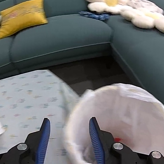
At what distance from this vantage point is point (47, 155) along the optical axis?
0.24 meters

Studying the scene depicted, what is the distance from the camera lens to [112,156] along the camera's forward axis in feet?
0.24

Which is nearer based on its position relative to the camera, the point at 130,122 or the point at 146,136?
the point at 146,136

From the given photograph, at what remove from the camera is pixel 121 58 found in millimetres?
752

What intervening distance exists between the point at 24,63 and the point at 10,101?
50.4 cm

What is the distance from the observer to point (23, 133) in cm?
27.9

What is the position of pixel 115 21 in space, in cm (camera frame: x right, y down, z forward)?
(26.4, -46.9, 91.8)

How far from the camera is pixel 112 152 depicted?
0.244 ft

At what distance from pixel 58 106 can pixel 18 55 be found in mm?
592

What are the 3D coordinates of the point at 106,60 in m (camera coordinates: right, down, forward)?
(0.231, -0.199, 1.174)

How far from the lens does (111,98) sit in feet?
1.18

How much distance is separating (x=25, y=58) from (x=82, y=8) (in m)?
0.78

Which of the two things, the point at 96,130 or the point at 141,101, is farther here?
the point at 141,101

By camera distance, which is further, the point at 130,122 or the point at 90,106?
the point at 130,122

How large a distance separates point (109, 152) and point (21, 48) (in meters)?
0.83

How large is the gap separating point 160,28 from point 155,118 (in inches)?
26.85

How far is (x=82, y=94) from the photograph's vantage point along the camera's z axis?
969 millimetres

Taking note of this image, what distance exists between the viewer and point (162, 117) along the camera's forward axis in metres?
0.28

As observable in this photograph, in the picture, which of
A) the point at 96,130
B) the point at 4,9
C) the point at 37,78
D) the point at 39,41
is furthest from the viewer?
the point at 4,9

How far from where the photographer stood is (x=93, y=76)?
3.589ft

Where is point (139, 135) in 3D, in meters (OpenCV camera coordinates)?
(0.192, 0.169, 0.368)

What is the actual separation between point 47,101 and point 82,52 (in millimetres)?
591

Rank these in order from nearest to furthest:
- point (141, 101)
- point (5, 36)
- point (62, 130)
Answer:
point (62, 130)
point (141, 101)
point (5, 36)
